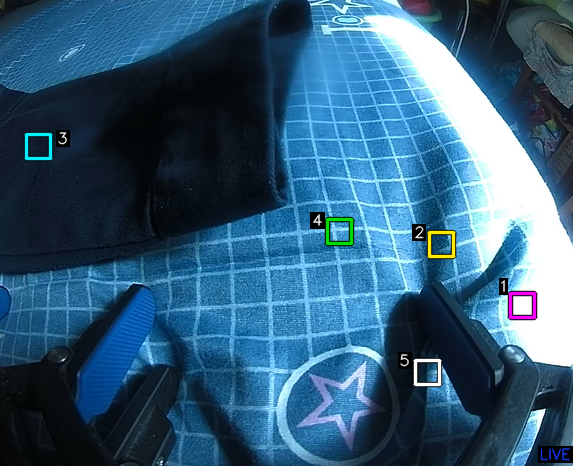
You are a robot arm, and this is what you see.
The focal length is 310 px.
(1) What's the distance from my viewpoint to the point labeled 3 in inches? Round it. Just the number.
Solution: 5
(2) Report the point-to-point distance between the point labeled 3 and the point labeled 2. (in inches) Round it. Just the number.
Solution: 8
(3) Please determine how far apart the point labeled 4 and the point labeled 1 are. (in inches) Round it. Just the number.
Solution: 3
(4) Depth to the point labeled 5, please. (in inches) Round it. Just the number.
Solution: 3
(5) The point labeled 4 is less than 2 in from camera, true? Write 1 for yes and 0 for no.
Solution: 0
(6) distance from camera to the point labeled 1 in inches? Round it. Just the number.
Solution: 3
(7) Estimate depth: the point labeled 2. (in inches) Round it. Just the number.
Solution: 4
